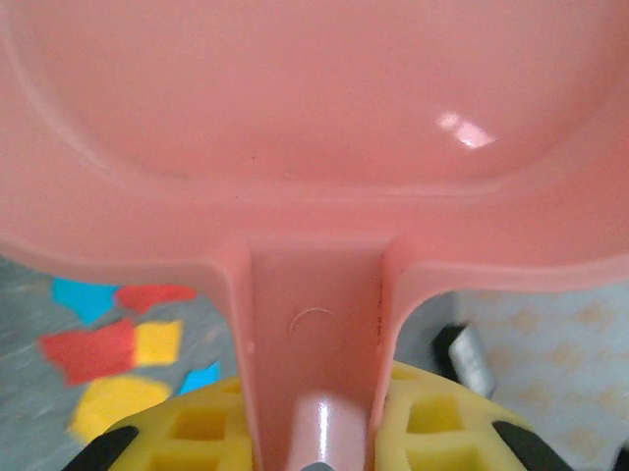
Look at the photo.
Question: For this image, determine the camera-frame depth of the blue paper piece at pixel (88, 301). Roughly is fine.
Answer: 351mm

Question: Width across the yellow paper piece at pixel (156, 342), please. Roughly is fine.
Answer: 42mm

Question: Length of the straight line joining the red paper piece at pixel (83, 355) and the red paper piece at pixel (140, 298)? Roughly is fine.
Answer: 69mm

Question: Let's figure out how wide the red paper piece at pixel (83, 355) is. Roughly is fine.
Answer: 44mm

